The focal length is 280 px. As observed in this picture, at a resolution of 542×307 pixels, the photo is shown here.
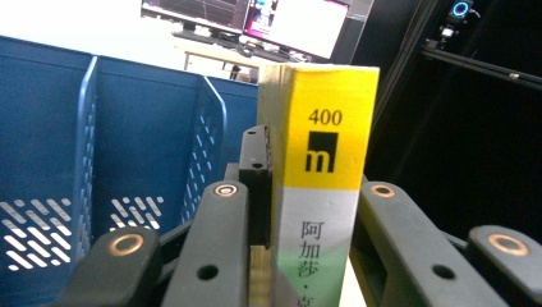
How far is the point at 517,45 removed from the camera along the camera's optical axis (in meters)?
1.074

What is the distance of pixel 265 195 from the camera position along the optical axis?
85 mm

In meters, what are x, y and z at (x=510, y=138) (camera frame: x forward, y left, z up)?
(1.070, -0.932, 0.058)

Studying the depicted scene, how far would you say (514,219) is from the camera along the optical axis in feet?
3.464

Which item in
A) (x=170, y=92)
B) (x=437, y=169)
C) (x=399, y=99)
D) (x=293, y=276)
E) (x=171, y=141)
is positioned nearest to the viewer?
(x=293, y=276)

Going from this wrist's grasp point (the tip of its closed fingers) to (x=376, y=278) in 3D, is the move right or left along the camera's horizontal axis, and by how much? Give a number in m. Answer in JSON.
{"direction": "right", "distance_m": 0.022}

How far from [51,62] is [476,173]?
143.4cm

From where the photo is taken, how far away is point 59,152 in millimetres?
232

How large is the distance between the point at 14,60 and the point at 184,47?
1.370m

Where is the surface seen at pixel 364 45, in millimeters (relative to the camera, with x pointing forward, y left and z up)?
(1493, -507, 585)

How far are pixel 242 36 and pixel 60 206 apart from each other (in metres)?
1.659

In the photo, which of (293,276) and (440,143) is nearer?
(293,276)

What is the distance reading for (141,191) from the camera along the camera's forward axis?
0.917 ft

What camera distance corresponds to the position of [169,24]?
154.2cm

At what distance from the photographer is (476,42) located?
1.194 m

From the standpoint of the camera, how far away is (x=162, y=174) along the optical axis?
0.279m

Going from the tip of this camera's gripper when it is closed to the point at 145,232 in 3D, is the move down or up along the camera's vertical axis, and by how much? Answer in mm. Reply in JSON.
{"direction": "down", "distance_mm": 22}

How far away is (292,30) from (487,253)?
1859mm

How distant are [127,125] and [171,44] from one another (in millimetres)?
1434

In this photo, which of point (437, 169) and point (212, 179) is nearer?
point (212, 179)

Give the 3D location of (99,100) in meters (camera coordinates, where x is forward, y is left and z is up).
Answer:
(0.221, 0.138, 0.043)

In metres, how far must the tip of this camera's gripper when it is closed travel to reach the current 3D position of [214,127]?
0.111

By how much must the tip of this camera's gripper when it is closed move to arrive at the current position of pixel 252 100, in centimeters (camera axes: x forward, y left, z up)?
(16.6, 2.3, 4.8)

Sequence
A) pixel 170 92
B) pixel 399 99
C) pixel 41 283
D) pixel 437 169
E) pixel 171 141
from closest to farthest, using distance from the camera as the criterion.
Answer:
pixel 170 92, pixel 171 141, pixel 41 283, pixel 437 169, pixel 399 99

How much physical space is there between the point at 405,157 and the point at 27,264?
1528mm

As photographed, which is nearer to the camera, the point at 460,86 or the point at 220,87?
the point at 220,87

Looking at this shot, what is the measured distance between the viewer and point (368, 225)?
0.071 metres
